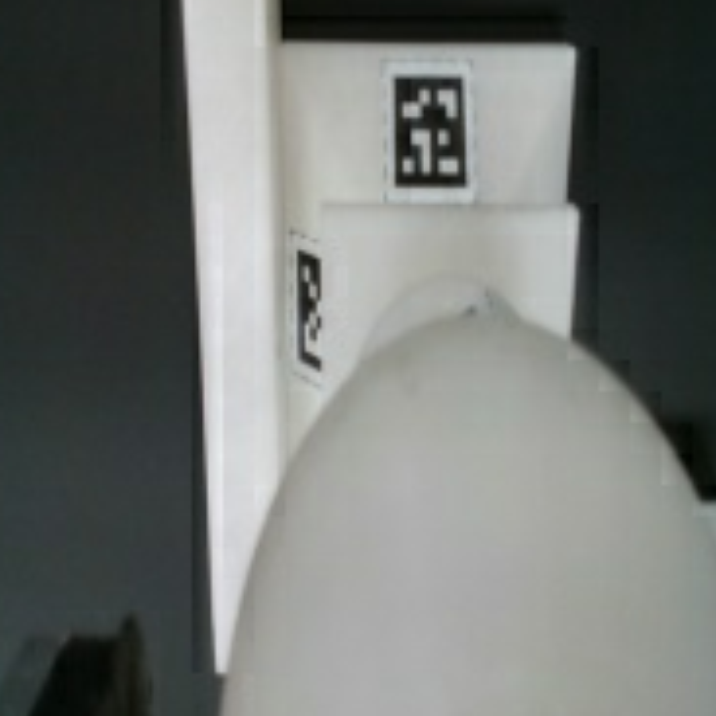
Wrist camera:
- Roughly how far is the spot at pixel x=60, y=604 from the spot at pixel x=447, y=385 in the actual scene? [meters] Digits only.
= 0.200
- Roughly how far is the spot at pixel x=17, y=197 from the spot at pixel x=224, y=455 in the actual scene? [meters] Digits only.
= 0.080
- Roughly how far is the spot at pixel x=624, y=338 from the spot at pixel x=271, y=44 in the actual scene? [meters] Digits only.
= 0.125
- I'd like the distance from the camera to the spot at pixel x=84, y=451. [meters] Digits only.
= 0.209
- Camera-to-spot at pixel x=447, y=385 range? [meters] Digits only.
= 0.061
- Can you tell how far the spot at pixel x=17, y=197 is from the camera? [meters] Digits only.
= 0.194
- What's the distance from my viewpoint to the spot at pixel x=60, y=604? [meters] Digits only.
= 0.220
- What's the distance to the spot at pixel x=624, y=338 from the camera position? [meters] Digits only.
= 0.202
